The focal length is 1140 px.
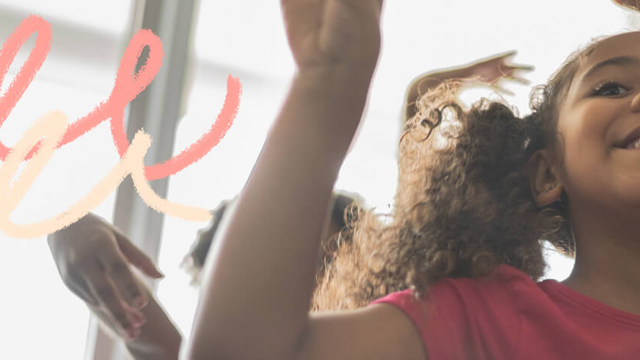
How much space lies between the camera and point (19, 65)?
2261 millimetres

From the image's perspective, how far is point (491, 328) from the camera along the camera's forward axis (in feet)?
2.33

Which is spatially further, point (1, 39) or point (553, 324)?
point (1, 39)

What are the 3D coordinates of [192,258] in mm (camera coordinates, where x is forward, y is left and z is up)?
(1710, 185, -115)

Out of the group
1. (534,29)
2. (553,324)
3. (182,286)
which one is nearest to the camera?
(553,324)

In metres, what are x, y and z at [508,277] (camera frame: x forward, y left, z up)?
(0.78, -0.13, -0.07)

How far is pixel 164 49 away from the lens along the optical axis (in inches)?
93.5

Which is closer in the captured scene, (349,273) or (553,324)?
(553,324)

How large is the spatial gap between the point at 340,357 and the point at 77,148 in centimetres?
169

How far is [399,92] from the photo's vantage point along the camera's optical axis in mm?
2618

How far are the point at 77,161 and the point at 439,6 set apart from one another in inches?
36.3

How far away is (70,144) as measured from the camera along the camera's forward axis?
2.22 meters

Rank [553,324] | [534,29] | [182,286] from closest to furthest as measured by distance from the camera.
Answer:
[553,324]
[182,286]
[534,29]

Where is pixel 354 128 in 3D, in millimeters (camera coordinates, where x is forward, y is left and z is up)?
(606, -19, 27)

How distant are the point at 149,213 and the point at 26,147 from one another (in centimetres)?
26

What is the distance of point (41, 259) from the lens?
7.29ft

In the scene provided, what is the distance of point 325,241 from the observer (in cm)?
124

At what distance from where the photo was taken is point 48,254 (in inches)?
87.4

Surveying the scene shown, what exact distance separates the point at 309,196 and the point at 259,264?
0.14 feet

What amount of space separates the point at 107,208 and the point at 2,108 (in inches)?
10.7

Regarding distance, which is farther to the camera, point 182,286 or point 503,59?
point 182,286

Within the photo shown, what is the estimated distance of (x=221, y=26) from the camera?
7.96 feet

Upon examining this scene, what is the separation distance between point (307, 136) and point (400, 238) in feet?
1.06
